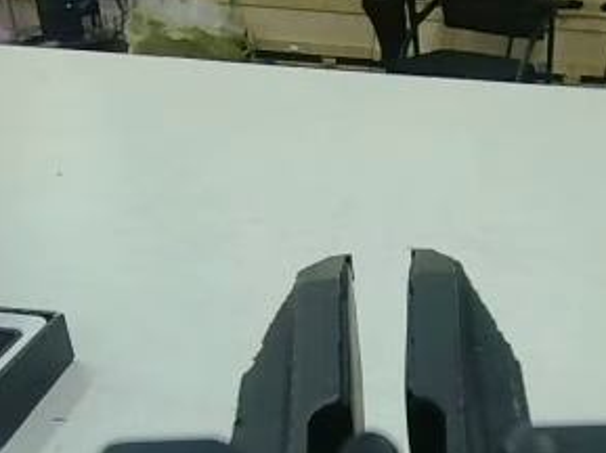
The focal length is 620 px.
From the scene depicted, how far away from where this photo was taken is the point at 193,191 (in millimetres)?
403

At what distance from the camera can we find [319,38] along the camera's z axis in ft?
8.810

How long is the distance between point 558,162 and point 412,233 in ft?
0.581

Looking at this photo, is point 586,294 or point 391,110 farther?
point 391,110

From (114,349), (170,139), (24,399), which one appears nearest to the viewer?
(24,399)

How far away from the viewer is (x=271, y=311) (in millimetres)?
277

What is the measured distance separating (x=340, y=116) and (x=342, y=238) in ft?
0.781

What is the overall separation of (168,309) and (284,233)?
0.289ft

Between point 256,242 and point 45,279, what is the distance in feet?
0.332

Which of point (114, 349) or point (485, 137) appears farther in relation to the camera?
point (485, 137)

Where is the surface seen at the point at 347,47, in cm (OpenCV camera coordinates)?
(18.9, -73.8, 267.1)

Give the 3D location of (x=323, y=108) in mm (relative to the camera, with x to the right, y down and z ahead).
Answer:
(20, -106, 579)

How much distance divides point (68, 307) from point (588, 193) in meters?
0.318

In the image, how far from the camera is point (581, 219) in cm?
36.3

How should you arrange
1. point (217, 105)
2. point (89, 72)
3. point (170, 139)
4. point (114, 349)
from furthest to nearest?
point (89, 72)
point (217, 105)
point (170, 139)
point (114, 349)

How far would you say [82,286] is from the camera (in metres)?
0.300

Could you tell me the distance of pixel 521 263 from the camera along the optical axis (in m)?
0.314

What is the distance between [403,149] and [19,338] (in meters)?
0.322

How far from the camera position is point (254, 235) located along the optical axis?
0.347m

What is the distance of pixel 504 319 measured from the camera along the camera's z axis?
10.48 inches

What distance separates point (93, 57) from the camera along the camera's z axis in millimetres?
749

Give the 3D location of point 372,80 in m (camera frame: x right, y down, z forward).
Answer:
(0.075, -0.155, 0.682)

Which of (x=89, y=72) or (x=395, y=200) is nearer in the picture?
(x=395, y=200)
